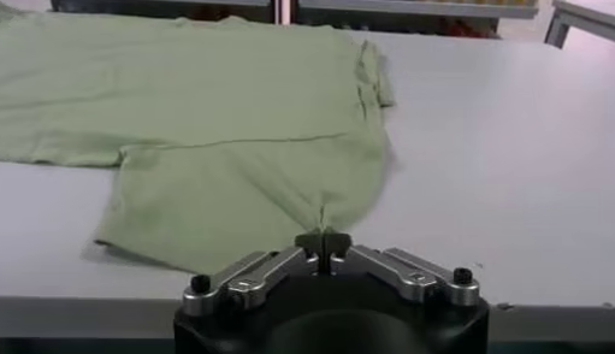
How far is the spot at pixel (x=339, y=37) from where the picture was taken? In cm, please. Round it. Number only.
62

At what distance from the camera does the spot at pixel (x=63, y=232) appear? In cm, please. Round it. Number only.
24

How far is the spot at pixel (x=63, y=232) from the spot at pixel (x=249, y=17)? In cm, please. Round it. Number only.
157

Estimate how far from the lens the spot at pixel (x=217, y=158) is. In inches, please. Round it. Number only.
12

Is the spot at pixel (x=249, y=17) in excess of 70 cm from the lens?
yes

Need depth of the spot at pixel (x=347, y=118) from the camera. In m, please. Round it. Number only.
0.38

